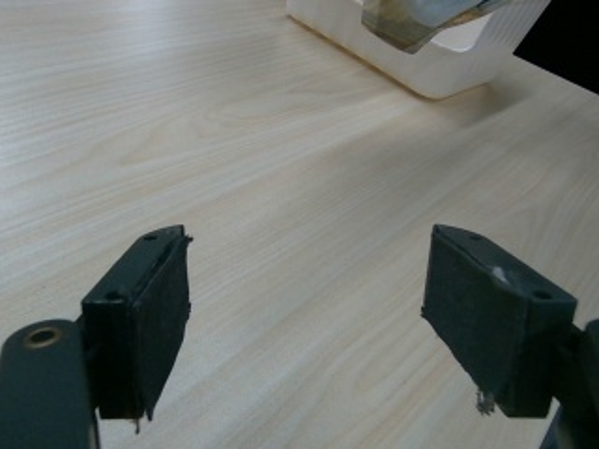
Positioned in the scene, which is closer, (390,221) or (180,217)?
(180,217)

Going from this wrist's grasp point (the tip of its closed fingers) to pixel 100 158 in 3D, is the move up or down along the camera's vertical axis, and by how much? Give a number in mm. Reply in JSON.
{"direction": "up", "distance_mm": 47}

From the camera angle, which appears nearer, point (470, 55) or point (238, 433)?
point (238, 433)

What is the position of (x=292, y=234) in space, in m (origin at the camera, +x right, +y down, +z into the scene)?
(-0.004, 0.006, 0.228)

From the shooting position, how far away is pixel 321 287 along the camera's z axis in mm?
207

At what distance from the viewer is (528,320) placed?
0.07 metres

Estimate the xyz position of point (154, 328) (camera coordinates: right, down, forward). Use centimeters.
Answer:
(-2.7, 2.0, 7.5)

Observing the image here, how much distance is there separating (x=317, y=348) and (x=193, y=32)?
329 millimetres

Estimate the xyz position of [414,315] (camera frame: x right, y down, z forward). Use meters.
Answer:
(0.058, 0.046, 0.209)

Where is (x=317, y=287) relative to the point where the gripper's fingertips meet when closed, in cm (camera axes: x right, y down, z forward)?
(0.5, 2.4, 9.3)

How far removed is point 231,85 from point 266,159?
98 mm

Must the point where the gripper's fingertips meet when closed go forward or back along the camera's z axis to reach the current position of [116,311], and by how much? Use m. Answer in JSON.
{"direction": "back", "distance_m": 0.049}

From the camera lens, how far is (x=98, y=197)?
0.21m

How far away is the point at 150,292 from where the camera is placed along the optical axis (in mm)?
73

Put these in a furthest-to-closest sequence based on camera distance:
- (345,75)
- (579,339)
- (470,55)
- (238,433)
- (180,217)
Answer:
1. (345,75)
2. (470,55)
3. (180,217)
4. (238,433)
5. (579,339)

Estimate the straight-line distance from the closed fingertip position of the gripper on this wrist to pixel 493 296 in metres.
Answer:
0.05

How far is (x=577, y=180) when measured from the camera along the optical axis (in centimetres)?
34.2

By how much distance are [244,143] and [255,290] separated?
0.395 feet

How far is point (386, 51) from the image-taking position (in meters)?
0.38

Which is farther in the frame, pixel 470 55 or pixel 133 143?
pixel 470 55

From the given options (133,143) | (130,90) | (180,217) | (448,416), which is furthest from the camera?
(130,90)

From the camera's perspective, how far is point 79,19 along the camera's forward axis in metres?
0.35

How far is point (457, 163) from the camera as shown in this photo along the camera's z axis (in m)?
0.32

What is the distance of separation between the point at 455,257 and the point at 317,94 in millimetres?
284

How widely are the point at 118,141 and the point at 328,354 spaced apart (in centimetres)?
18.1

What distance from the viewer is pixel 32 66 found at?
286mm

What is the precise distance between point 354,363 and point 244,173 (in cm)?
13.3
